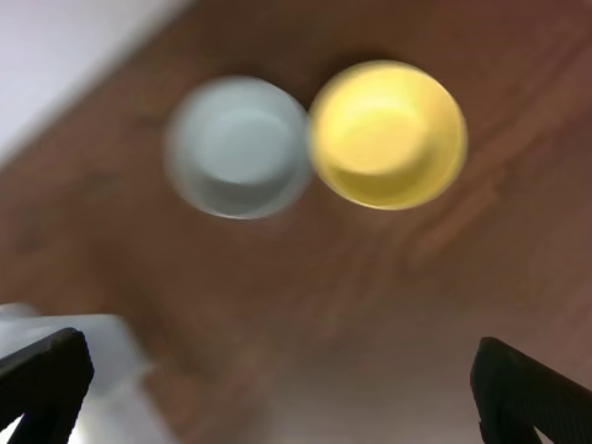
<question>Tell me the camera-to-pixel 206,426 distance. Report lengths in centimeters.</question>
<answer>Approx. 35.1 cm</answer>
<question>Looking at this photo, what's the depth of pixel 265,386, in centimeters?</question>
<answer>Approx. 34.9 cm</answer>
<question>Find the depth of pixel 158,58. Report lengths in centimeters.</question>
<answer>Approx. 37.4 cm</answer>
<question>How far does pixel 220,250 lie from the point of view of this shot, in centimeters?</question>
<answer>Approx. 36.0 cm</answer>
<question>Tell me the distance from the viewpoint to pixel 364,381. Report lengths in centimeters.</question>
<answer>Approx. 34.3 cm</answer>
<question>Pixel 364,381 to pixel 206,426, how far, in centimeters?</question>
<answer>Approx. 14.5 cm</answer>
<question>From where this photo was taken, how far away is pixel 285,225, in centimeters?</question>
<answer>Approx. 35.7 cm</answer>
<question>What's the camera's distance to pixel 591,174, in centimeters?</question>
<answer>Approx. 33.8 cm</answer>
